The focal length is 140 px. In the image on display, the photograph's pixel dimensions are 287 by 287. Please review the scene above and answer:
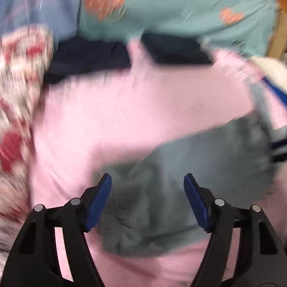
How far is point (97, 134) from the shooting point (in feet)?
0.752

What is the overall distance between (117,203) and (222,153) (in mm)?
190

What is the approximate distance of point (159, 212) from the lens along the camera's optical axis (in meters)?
0.160

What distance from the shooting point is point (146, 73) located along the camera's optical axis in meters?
0.339

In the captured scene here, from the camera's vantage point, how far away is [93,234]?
0.142 m

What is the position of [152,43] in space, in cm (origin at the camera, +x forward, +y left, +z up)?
(33.0, -2.5, 30.2)

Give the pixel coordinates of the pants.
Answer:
(191, 172)

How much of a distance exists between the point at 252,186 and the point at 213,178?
0.092 m

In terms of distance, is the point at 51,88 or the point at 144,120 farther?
the point at 51,88

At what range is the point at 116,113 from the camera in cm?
25.6

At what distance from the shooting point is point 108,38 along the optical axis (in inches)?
16.37

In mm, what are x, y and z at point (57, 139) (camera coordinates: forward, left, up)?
(218, 163, 7)

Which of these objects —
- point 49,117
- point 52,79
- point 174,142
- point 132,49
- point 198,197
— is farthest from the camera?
point 132,49

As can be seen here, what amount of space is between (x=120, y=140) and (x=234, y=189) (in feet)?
0.687

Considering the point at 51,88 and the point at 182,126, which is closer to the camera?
the point at 182,126

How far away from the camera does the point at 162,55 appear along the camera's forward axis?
31.2 cm

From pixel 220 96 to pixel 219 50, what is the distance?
0.443m

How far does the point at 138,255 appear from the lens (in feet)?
0.420
